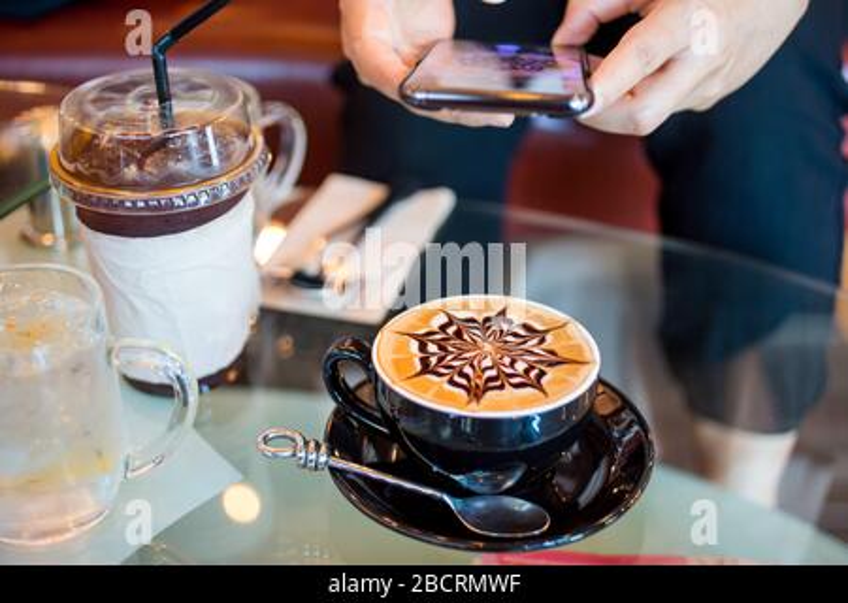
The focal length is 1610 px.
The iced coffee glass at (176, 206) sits 80.7 cm from the camera.
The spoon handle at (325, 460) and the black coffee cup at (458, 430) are 8.3 cm apart.
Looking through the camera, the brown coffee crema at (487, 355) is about 78.0 cm away.
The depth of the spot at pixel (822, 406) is 102.2 cm.
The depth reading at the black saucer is 79.3 cm.
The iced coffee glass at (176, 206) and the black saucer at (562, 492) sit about 23.9 cm from each other.
